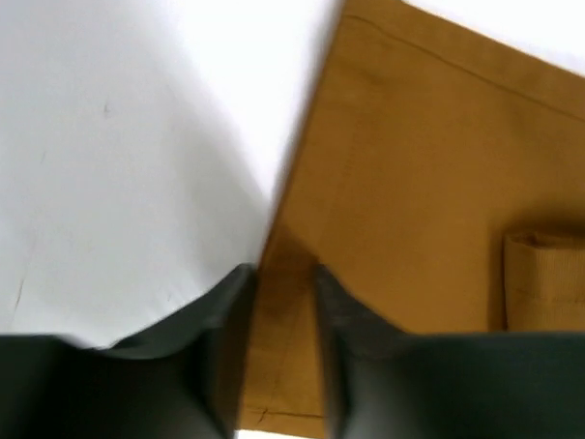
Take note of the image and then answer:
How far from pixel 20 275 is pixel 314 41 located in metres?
0.14

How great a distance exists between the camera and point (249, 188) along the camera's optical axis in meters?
0.14

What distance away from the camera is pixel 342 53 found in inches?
5.36

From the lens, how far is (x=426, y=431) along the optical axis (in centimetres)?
2.8

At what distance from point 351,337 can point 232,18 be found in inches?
4.44

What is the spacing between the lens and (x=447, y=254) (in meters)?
0.15

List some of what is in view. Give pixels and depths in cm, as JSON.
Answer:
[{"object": "hem", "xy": [457, 42], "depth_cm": 13.9}]

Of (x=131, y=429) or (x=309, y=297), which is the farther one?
(x=309, y=297)

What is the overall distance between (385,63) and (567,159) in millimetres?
84

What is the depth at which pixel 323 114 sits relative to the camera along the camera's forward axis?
139 mm

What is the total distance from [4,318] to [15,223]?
3.9 centimetres

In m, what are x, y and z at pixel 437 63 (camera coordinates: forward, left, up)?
(0.140, -0.054, 0.058)

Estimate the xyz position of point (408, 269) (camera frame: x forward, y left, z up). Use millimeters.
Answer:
(155, -48, -21)

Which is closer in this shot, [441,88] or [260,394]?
[441,88]

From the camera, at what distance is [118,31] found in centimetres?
12.8

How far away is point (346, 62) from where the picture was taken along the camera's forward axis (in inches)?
5.38

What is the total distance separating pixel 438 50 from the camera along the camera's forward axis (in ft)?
0.46

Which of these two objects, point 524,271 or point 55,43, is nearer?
point 55,43
